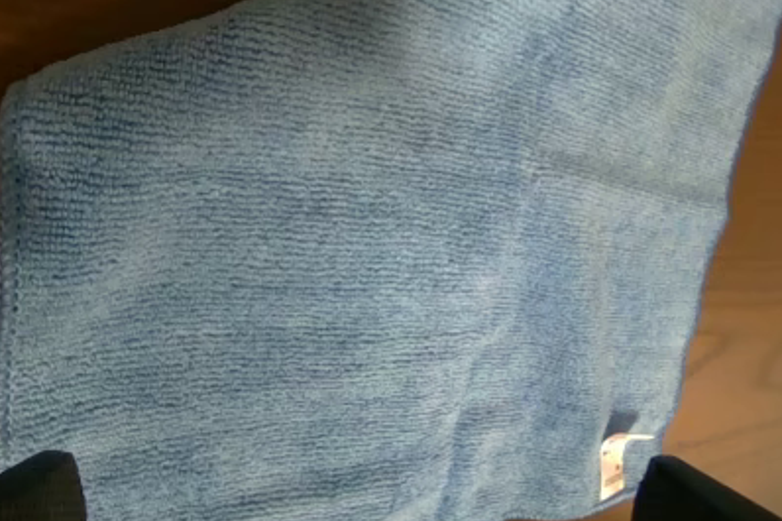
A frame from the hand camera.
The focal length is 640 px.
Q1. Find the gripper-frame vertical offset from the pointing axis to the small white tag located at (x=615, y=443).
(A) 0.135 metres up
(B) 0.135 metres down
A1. B

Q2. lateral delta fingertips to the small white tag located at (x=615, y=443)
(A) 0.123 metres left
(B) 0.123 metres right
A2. B

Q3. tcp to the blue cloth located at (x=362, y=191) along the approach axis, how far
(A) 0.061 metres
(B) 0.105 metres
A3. B

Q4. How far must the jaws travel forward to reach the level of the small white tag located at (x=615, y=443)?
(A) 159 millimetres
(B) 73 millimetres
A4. A

